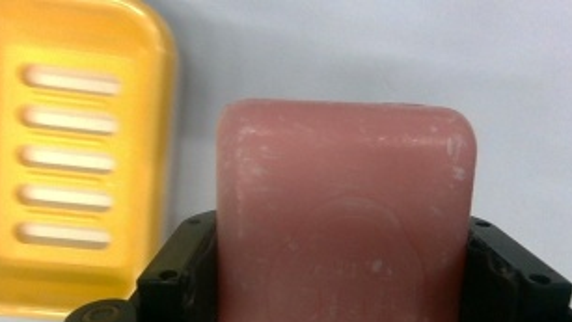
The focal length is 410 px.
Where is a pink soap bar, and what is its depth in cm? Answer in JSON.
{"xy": [345, 175], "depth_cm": 7.5}
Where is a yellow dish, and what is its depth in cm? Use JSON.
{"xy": [41, 77], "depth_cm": 17.3}
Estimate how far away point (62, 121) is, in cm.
17.7
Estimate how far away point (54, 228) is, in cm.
18.2
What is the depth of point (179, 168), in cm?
19.6
